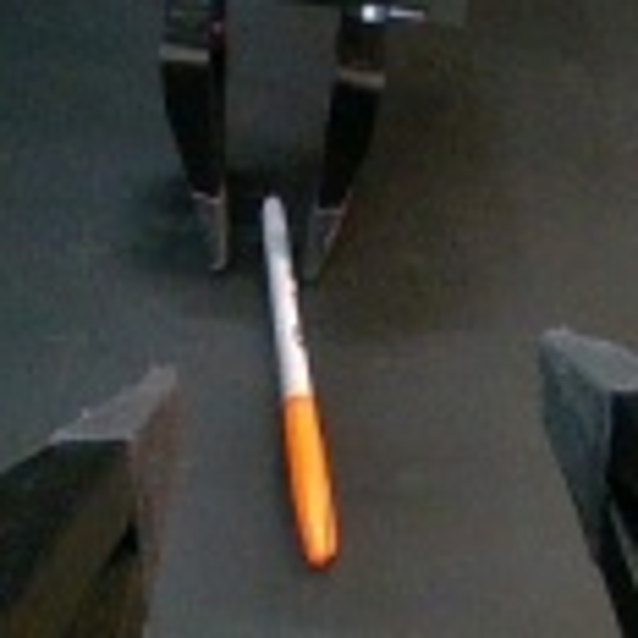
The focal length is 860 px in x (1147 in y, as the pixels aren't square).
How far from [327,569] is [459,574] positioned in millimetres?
51

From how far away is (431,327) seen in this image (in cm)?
39.1

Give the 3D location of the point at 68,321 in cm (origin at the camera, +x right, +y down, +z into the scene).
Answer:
(-10.7, 0.1, 37.4)

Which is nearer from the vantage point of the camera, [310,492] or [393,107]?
[310,492]

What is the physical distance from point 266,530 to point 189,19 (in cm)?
15.2

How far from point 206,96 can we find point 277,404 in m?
0.100

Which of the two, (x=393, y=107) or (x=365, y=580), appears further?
(x=393, y=107)

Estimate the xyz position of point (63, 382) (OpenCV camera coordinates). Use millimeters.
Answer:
(-105, 19, 360)

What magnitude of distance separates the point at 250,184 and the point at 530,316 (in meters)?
0.143

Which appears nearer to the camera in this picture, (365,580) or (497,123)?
(365,580)

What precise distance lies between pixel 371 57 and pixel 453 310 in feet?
0.332

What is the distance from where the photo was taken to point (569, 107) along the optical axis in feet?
1.534

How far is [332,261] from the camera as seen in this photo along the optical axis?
40.5 centimetres

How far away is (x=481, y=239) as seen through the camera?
0.417 metres

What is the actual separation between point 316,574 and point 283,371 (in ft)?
0.209

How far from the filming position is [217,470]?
13.73 inches

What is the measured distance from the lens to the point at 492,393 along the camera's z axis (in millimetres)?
376

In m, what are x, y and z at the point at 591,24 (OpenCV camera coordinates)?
(0.164, -0.133, 0.506)

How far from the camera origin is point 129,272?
0.390m

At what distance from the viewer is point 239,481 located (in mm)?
347

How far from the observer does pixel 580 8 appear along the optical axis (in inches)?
20.21
